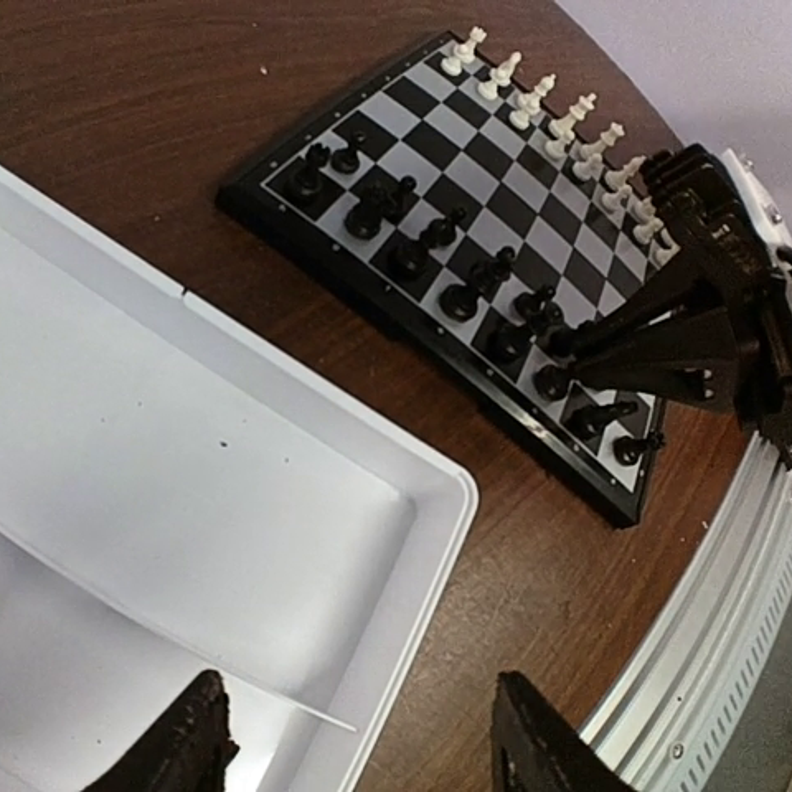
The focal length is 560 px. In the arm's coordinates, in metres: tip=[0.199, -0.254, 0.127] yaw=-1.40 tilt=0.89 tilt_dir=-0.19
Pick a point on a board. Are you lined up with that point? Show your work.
Board: pixel (428, 124)
Going straight down, the gripper lands at: (241, 660)
Gap right in the picture ≈ 0.084 m
Gap up in the picture ≈ 0.299 m
Picture right, in the arm's axes = (cos(yaw), sin(yaw)) = (cos(-1.40), sin(-1.40)) = (0.170, -0.985)
Picture up, in the arm's axes = (-sin(yaw), cos(yaw)) = (0.985, 0.170)
Move = gap right · picture right + gap up · picture up = 0.084 · (0.170, -0.985) + 0.299 · (0.985, 0.170) = (0.309, -0.032) m
Goal = tip + move = (0.199, -0.254) + (0.309, -0.032) = (0.508, -0.286) m
Distance to move = √(0.309² + (-0.032)²) = 0.311 m
Lined up (within 0.02 m)? 0.311 ≥ 0.02, so no
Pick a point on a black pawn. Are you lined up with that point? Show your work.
Black pawn: pixel (629, 449)
Going straight down, the gripper lands at: (241, 660)
Gap right in the picture ≈ 0.205 m
Gap up in the picture ≈ 0.104 m
Picture right, in the arm's axes = (cos(yaw), sin(yaw)) = (cos(-1.40), sin(-1.40)) = (0.170, -0.985)
Picture up, in the arm's axes = (-sin(yaw), cos(yaw)) = (0.985, 0.170)
Move = gap right · picture right + gap up · picture up = 0.205 · (0.170, -0.985) + 0.104 · (0.985, 0.170) = (0.137, -0.184) m
Goal = tip + move = (0.199, -0.254) + (0.137, -0.184) = (0.336, -0.438) m
Distance to move = √(0.137² + (-0.184)²) = 0.229 m
Lined up (within 0.02 m)? 0.229 ≥ 0.02, so no
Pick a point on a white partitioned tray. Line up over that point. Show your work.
White partitioned tray: pixel (89, 499)
Going straight down, the gripper lands at: (241, 660)
Gap right in the picture ≈ -0.062 m
Gap up in the picture ≈ 0.055 m
Picture right, in the arm's axes = (cos(yaw), sin(yaw)) = (cos(-1.40), sin(-1.40)) = (0.170, -0.985)
Picture up, in the arm's axes = (-sin(yaw), cos(yaw)) = (0.985, 0.170)
Move = gap right · picture right + gap up · picture up = -0.062 · (0.170, -0.985) + 0.055 · (0.985, 0.170) = (0.044, 0.070) m
Goal = tip + move = (0.199, -0.254) + (0.044, 0.070) = (0.243, -0.184) m
Distance to move = √(0.044² + 0.070²) = 0.083 m
Lined up before moving (within 0.02 m)? 0.083 ≥ 0.02, so no
